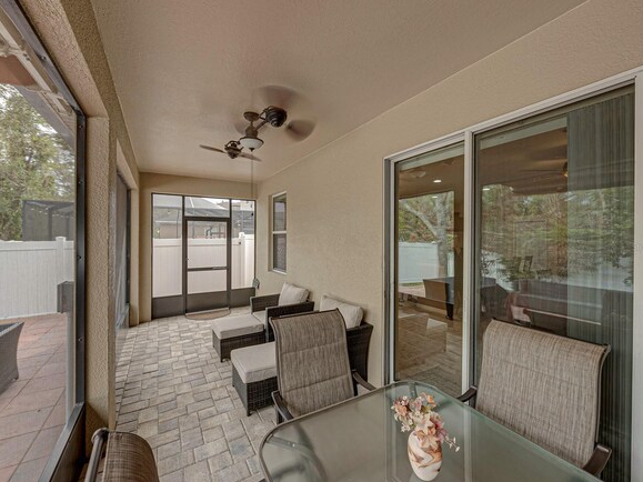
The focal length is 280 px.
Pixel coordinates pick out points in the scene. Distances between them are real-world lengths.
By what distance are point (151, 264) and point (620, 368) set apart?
6140mm

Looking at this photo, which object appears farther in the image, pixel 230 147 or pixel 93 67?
pixel 230 147

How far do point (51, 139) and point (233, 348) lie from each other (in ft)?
9.11

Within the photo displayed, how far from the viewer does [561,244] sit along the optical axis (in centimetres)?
164

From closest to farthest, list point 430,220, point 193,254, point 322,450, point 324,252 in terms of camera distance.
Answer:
point 322,450 < point 430,220 < point 324,252 < point 193,254

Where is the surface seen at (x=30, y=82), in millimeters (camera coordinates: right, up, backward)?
(-1305, 708, -1248)

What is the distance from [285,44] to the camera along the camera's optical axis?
70.7 inches

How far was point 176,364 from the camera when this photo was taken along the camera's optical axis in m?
3.44

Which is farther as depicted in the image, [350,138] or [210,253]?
[210,253]

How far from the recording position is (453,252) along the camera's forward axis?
7.31ft

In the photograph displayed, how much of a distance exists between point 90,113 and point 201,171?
334 cm

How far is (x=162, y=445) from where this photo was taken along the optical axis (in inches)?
82.5

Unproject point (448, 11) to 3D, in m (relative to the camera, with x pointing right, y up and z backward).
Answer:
(0.69, 1.24, -1.54)

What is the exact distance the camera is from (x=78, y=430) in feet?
5.66

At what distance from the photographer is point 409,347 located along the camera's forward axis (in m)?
2.71

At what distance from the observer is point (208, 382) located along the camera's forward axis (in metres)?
3.02

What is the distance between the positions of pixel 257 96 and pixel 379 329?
2.46 metres

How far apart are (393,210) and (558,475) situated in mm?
2108

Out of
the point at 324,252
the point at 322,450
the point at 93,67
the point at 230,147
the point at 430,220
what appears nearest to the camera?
the point at 322,450

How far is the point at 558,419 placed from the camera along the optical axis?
1352mm

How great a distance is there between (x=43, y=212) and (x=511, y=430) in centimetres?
256

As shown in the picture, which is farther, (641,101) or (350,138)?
(350,138)

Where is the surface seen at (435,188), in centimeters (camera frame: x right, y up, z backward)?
(99, 45, -242)
